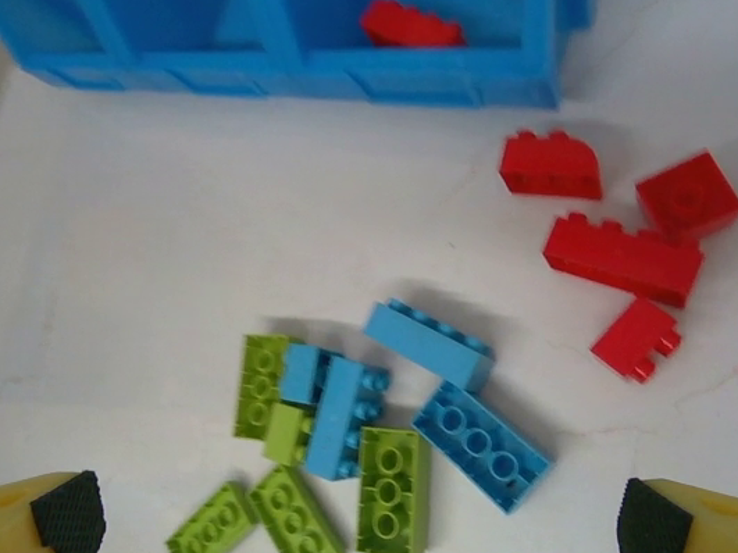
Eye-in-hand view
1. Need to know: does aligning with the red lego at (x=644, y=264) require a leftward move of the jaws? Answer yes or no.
No
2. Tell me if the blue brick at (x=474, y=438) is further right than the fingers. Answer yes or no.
Yes
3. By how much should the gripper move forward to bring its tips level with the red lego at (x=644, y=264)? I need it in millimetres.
150mm
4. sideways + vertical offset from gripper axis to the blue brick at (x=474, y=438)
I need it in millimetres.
57mm right / 106mm down
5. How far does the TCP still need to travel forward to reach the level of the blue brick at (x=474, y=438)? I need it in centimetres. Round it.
14cm
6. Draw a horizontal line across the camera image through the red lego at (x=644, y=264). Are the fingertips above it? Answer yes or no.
No
